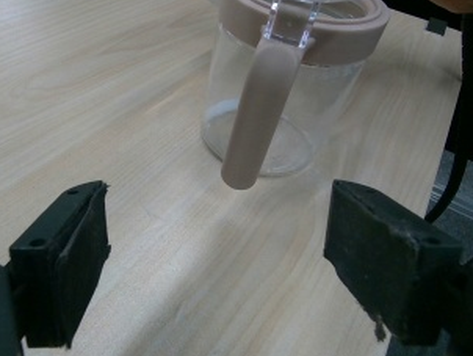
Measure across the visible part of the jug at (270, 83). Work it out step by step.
Physical size ≈ 7.5 cm
Edge pixels: (210, 76), (349, 94)
Size in pixels = √((349 − 210)² + (94 − 76)²) = 140 px
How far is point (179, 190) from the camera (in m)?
0.194
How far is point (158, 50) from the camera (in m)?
0.300
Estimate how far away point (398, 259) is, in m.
0.071
